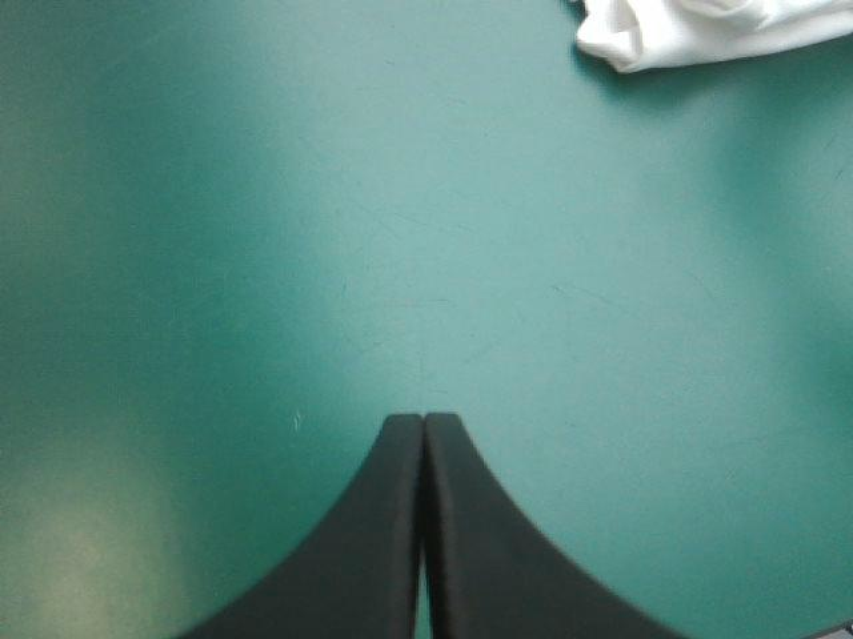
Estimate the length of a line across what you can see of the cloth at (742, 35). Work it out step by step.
Physical size ≈ 16.1 cm
Edges: (577, 35), (843, 35)
Apparent size = 843 − 577 = 266 px
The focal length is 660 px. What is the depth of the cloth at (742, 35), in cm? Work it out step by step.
Depth = focal length × physical size ÷ apparent size = 660 × 16.1 ÷ 266 = 39.9 cm
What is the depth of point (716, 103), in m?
0.381
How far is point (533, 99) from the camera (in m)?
0.372
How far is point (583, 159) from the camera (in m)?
0.366
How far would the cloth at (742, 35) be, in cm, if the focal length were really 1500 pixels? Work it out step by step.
Depth = focal length × physical size ÷ apparent size = 1500 × 16.1 ÷ 266 = 90.8 cm
